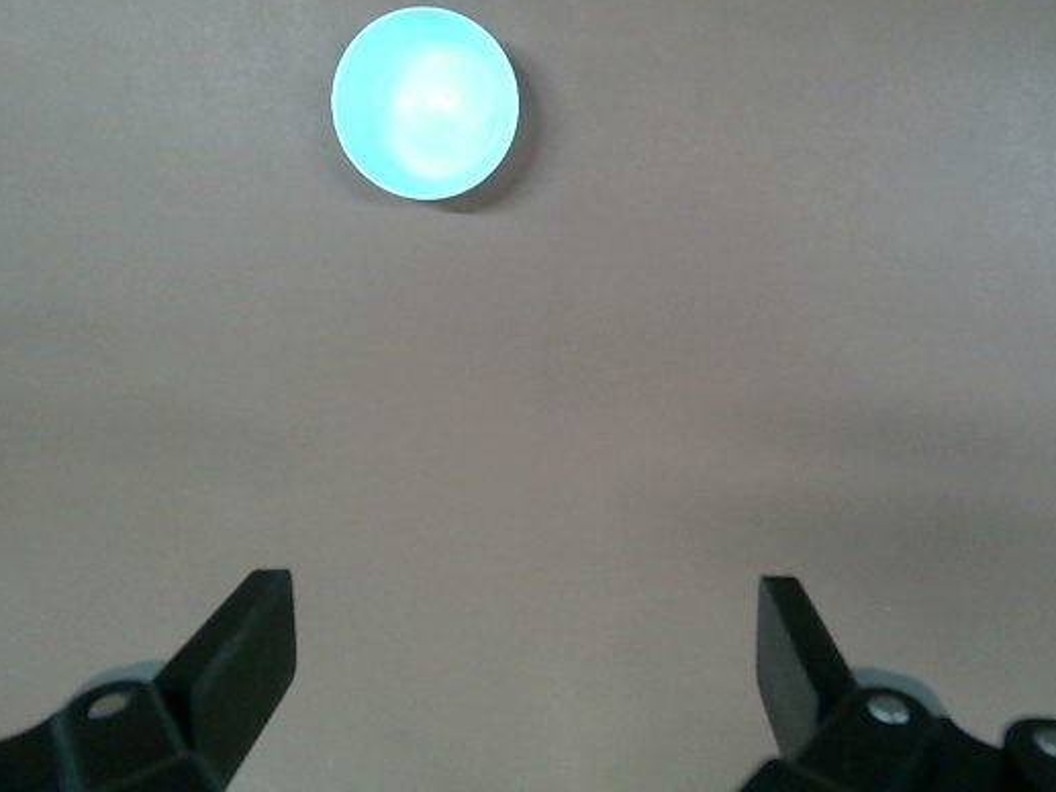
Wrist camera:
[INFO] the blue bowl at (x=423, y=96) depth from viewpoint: 21 in.
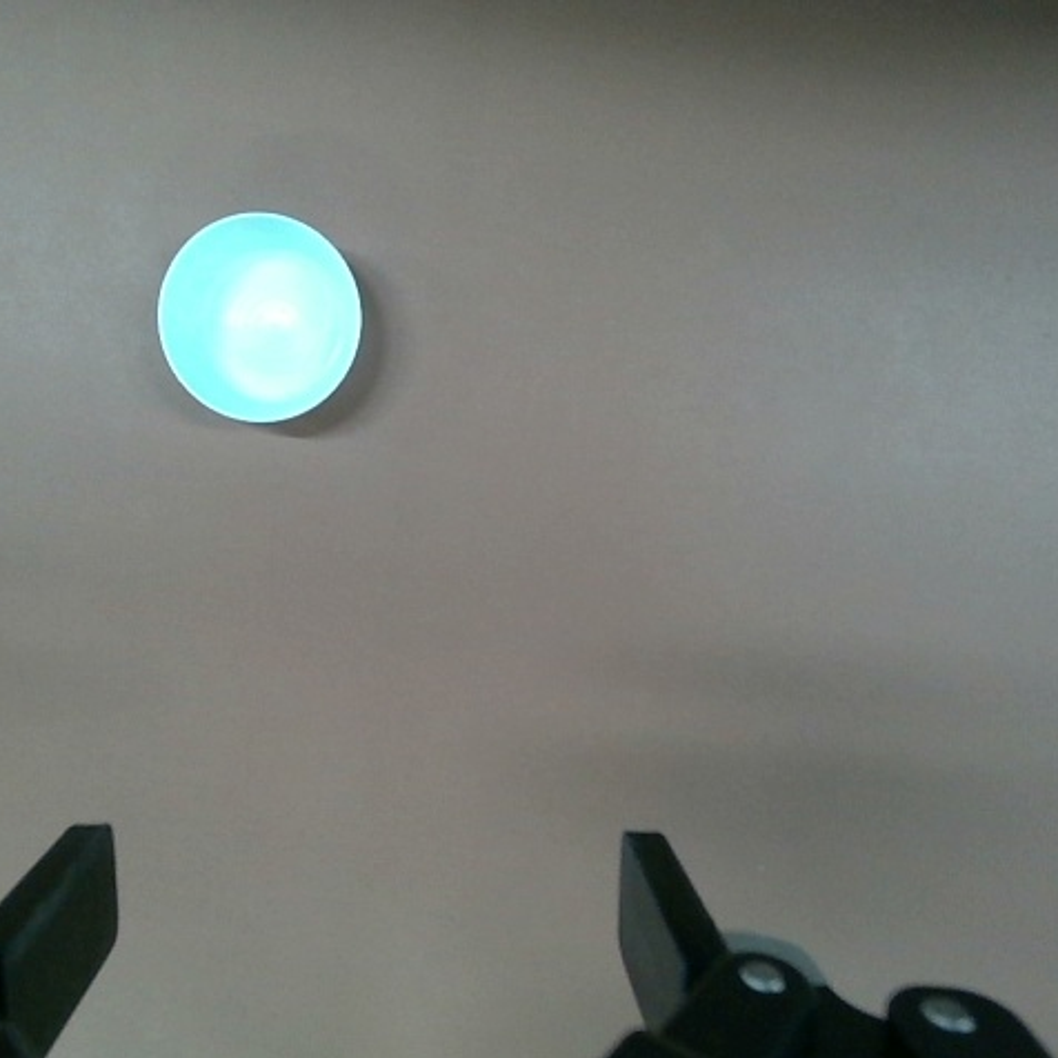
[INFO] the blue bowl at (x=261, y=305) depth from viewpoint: 21 in.
